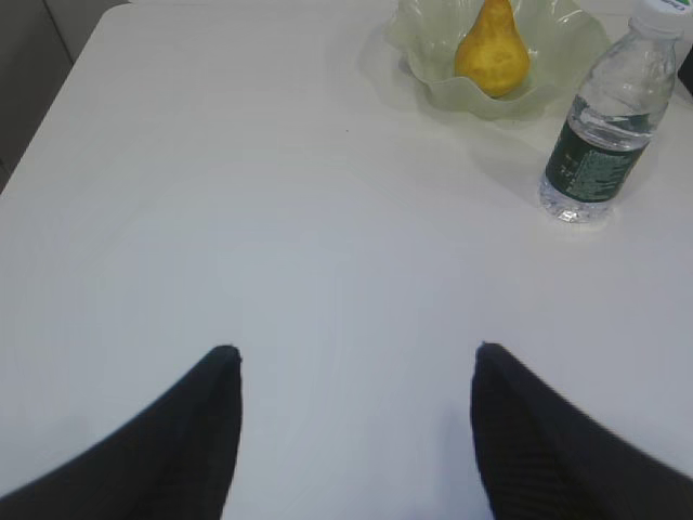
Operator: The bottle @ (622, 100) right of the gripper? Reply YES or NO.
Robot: YES
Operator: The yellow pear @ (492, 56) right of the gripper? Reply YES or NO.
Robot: YES
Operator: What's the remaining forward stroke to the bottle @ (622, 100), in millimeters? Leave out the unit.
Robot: 271
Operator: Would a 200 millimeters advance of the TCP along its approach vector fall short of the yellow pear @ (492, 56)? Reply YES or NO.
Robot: YES
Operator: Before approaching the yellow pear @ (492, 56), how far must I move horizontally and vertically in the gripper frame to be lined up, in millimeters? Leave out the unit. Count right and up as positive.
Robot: 130, 55
